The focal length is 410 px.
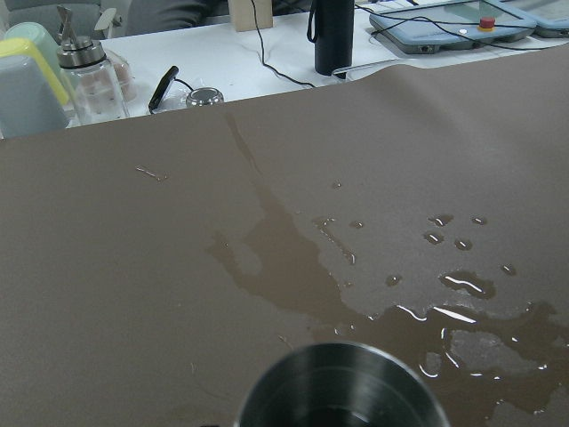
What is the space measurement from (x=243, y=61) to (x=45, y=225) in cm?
63.1

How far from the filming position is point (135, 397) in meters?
0.217

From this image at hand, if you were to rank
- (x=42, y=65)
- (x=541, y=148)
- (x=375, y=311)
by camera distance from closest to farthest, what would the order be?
(x=375, y=311)
(x=541, y=148)
(x=42, y=65)

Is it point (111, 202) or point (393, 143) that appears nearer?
point (111, 202)

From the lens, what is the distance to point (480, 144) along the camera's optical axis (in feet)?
1.260

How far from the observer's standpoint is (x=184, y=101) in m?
0.711

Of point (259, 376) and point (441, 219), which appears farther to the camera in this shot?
point (441, 219)

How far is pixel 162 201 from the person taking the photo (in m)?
0.344

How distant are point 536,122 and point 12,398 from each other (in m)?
0.478

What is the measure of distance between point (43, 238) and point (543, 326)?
34.6cm

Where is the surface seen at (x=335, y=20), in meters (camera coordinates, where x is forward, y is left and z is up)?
(0.716, -0.088, 0.339)

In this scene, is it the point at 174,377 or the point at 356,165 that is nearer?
the point at 174,377

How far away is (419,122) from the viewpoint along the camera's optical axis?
0.420 metres

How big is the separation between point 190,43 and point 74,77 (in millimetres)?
552

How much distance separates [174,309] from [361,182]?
7.18 inches

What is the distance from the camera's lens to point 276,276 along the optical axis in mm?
275

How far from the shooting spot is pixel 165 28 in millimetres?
1110

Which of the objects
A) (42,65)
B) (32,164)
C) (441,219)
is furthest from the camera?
(42,65)

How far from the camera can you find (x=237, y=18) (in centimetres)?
98.6

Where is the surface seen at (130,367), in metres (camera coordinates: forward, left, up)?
(0.230, 0.086, -0.085)

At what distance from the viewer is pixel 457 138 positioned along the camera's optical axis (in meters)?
0.394

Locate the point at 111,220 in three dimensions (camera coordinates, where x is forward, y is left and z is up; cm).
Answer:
(32.8, 13.8, -0.3)

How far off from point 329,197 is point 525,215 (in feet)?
0.482
